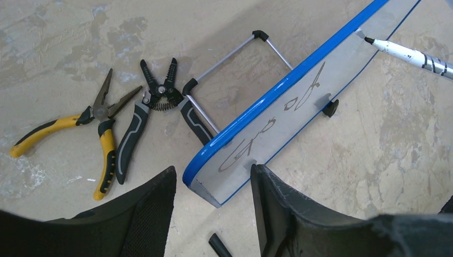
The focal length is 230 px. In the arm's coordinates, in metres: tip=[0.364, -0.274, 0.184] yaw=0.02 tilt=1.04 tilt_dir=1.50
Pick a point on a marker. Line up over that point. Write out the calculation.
Marker: at (414, 57)
Where the gripper would land: (217, 168)
Offset right in the picture ≈ 0.137 m
Offset up in the picture ≈ 0.079 m
Picture right, in the arm's axes = (cos(yaw), sin(yaw)) = (cos(0.02), sin(0.02)) = (1.000, 0.020)
Picture up, in the arm's axes = (-sin(yaw), cos(yaw)) = (-0.020, 1.000)
Move = offset right × picture right + offset up × picture up = 0.137 × (1.000, 0.020) + 0.079 × (-0.020, 1.000) = (0.135, 0.082) m
Goal = tip + move = (0.364, -0.274) + (0.135, 0.082) = (0.499, -0.192) m
Distance to move = √(0.135² + 0.082²) = 0.158 m
Lined up already (within 0.02 m)? 0.158 ≥ 0.02, so no
